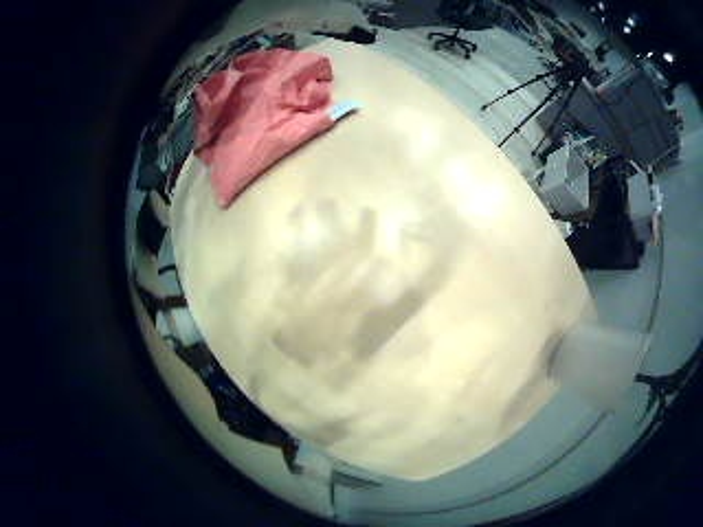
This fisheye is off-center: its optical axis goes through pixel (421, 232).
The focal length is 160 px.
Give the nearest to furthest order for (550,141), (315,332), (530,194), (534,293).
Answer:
(315,332), (534,293), (530,194), (550,141)

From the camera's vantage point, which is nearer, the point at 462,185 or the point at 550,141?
the point at 462,185

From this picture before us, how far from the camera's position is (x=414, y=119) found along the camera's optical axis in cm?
25.8

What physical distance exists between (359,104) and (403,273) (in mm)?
306

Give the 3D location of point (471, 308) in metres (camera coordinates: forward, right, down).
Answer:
(0.231, 0.075, 0.117)

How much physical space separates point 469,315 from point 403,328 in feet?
0.33

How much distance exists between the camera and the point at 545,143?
128.6cm

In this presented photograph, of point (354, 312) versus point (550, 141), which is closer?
point (354, 312)

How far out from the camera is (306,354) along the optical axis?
0.584ft

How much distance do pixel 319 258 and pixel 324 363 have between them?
16.4 cm

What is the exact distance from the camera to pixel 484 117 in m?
1.22

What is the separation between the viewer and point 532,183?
1.00m

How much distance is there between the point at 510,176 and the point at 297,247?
0.37m

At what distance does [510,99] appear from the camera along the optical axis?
1.33 m

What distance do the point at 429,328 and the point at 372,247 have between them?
0.467 ft

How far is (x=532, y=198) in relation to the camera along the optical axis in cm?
28.0

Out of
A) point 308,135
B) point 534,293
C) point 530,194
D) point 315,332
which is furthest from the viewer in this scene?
point 530,194

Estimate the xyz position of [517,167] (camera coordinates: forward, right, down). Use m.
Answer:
(1.189, 0.789, -0.529)

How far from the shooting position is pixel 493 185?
10.47 inches

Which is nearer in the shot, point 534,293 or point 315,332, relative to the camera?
point 315,332

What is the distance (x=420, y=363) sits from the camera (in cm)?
20.7

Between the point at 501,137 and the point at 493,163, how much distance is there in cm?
129.8

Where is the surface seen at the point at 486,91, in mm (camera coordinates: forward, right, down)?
(1291, 668, -1454)
